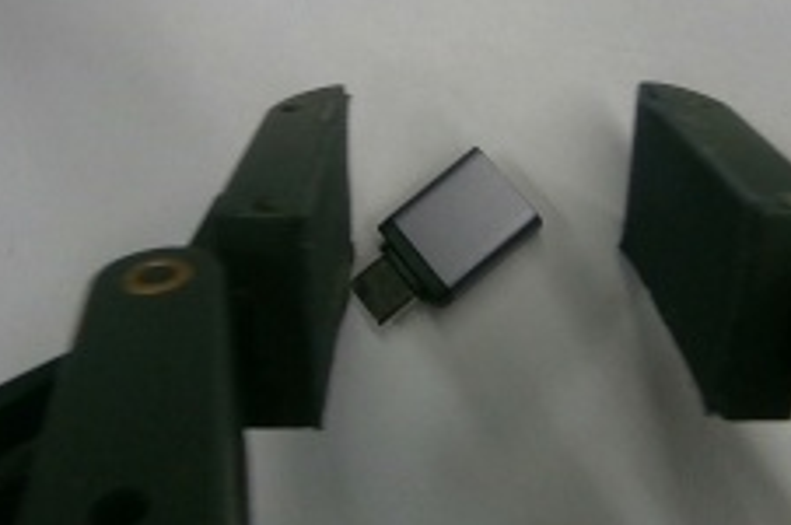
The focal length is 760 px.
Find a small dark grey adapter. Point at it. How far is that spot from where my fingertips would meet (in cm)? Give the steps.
Where the fingertips would meet: at (496, 222), depth ≈ 11.2 cm
Small dark grey adapter: at (467, 218), depth ≈ 10.5 cm
Forward = object depth - fingertip depth = 10.5 - 11.2 = -0.7 cm
Right of the fingertips ≈ -0.5 cm
Down from the fingertips ≈ -0.1 cm
Straight-line distance = sqrt(forward^2 + right^2 + down^2) = sqrt((-0.7)^2 + (-0.5)^2 + (-0.1)^2) = 0.9 cm
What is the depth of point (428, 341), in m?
0.106
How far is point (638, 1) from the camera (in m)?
0.118
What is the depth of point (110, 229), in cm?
11.7
